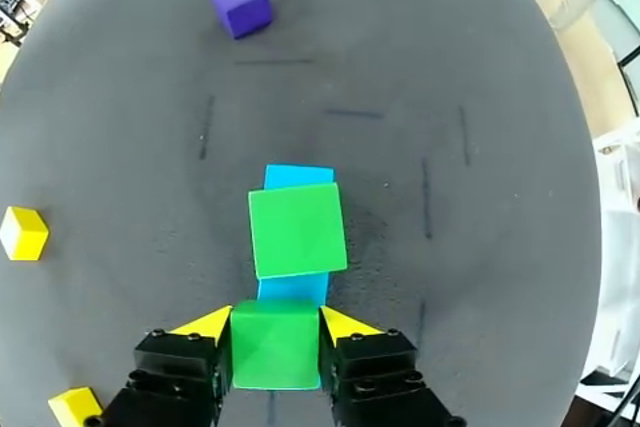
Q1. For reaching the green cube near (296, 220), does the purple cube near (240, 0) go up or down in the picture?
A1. down

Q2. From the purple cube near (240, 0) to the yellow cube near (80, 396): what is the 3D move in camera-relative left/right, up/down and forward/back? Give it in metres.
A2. left 0.120 m, down 0.268 m, back 0.015 m

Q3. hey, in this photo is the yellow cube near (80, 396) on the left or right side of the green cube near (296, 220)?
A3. left

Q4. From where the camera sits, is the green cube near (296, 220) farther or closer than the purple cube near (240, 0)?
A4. closer

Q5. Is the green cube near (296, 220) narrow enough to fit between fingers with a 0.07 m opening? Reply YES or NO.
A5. YES

